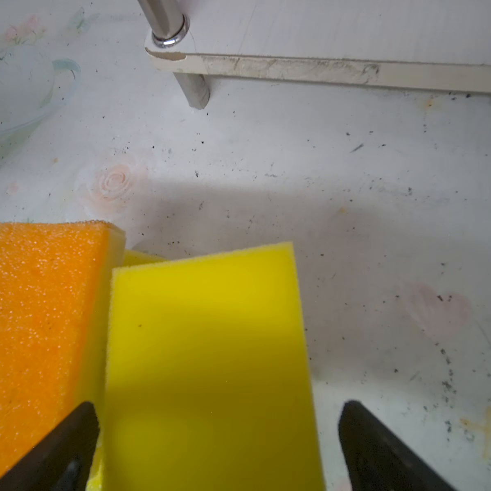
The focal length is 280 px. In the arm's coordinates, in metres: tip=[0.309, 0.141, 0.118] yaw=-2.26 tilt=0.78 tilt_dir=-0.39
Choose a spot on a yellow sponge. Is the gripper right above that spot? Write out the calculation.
Yellow sponge: at (207, 340)
Going straight down, the gripper lands at: (221, 413)
Gap right in the picture ≈ -0.002 m
Gap up in the picture ≈ 0.023 m
Picture right, in the arm's axes = (cos(yaw), sin(yaw)) = (cos(-2.26), sin(-2.26)) = (-0.636, -0.772)
Picture up, in the arm's axes = (-sin(yaw), cos(yaw)) = (0.772, -0.636)
Move = gap right × picture right + gap up × picture up = -0.002 × (-0.636, -0.772) + 0.023 × (0.772, -0.636) = (0.019, -0.013) m
Target = tip + move = (0.309, 0.141) + (0.019, -0.013) = (0.328, 0.128) m
Length of the move = √(0.019² + (-0.013)²) = 0.023 m
Lined up (within 0.02 m)? 0.023 ≥ 0.02, so no
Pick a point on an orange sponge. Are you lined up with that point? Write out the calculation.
Orange sponge: at (24, 323)
Going straight down, the gripper lands at: (221, 413)
Gap right in the picture ≈ -0.097 m
Gap up in the picture ≈ 0.029 m
Picture right, in the arm's axes = (cos(yaw), sin(yaw)) = (cos(-2.26), sin(-2.26)) = (-0.636, -0.772)
Picture up, in the arm's axes = (-sin(yaw), cos(yaw)) = (0.772, -0.636)
Move = gap right × picture right + gap up × picture up = -0.097 × (-0.636, -0.772) + 0.029 × (0.772, -0.636) = (0.084, 0.056) m
Target = tip + move = (0.309, 0.141) + (0.084, 0.056) = (0.393, 0.197) m
Length of the move = √(0.084² + 0.056²) = 0.101 m
Lined up (within 0.02 m)? 0.101 ≥ 0.02, so no
